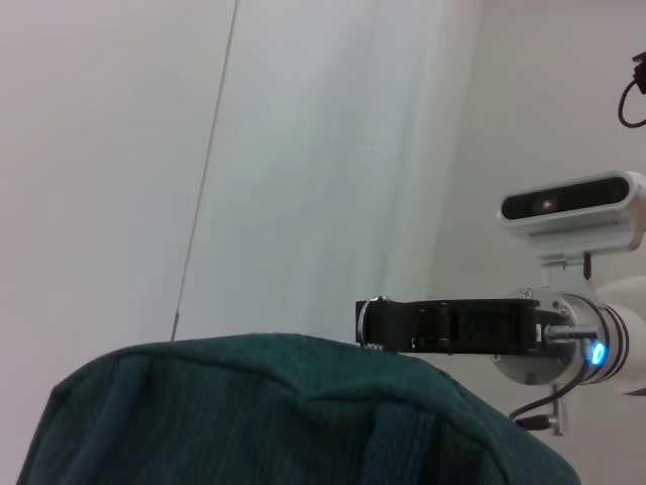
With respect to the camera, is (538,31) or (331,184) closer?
(331,184)

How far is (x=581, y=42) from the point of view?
154.9 centimetres

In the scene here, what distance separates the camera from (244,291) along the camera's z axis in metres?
0.741

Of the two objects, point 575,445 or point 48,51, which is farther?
point 575,445

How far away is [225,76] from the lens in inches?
24.61

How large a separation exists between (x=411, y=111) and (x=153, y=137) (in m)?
0.768

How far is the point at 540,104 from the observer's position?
1.577 meters

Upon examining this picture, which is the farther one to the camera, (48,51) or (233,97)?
(233,97)

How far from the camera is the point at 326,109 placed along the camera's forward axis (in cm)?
85.6

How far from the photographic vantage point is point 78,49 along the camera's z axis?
0.457 meters

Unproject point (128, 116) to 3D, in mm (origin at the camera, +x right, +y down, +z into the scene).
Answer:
(-156, -107, 515)

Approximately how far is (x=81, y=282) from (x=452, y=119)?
1.215 m

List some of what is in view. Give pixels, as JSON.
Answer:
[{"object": "bag", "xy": [253, 414]}]

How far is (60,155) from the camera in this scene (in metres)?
0.458

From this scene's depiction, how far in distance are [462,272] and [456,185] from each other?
0.760 feet

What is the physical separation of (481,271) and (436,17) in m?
0.664

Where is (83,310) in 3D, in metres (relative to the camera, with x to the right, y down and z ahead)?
(-0.191, 0.053, 0.506)

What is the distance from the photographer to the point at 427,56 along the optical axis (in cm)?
124.2
